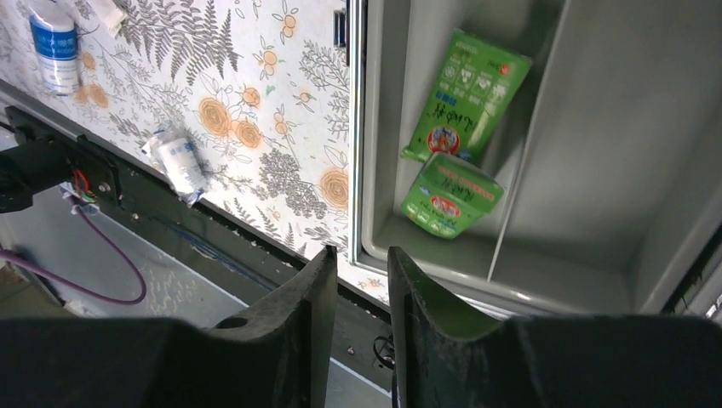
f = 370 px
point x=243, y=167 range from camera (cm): 38
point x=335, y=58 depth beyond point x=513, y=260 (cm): 8
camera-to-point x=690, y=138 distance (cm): 15
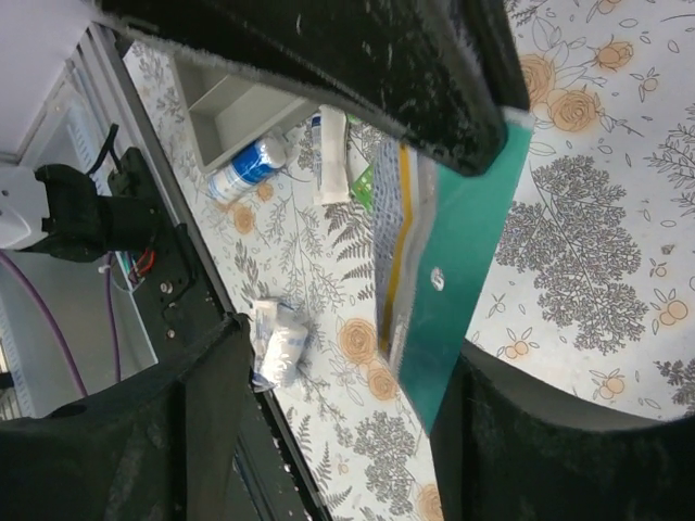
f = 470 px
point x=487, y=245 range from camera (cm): 9
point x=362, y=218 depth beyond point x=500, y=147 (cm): 33
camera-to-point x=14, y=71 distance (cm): 64
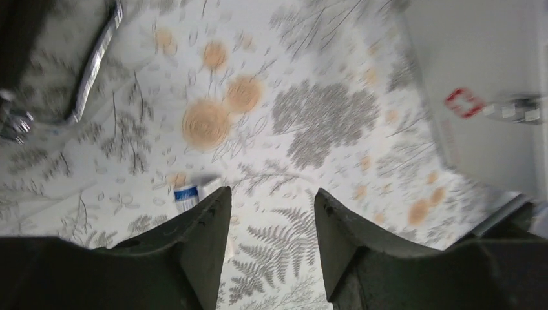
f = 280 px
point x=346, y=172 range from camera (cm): 31
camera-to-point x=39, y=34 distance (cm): 17
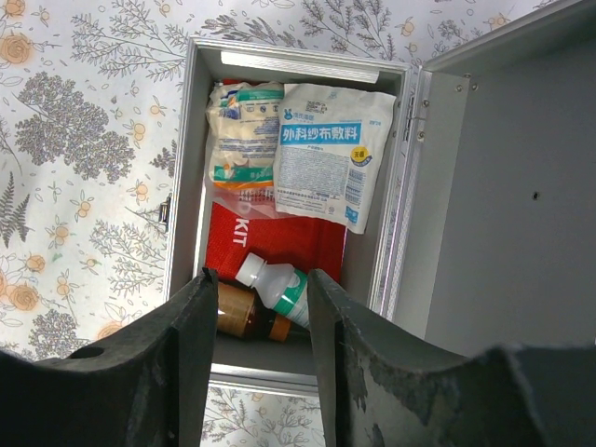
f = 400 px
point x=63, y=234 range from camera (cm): 39
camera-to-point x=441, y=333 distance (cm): 29
